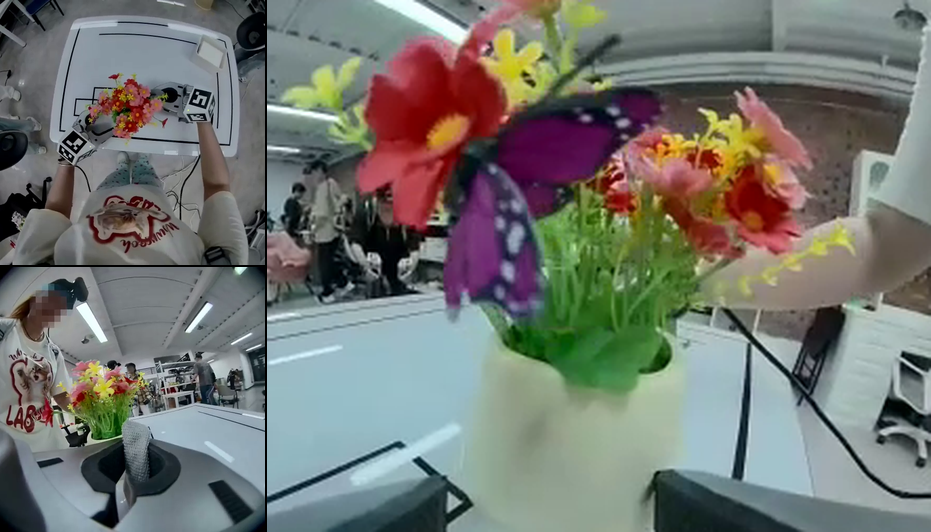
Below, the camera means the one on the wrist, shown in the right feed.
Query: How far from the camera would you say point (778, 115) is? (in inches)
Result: Approx. 107.1 in.
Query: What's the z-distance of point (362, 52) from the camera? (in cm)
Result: Approx. 278.8 cm.
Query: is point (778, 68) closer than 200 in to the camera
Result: Yes.
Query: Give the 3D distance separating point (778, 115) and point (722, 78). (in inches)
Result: Approx. 23.7 in.
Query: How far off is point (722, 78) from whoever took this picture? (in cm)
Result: Approx. 282.3 cm.
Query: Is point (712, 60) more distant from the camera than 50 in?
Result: Yes.
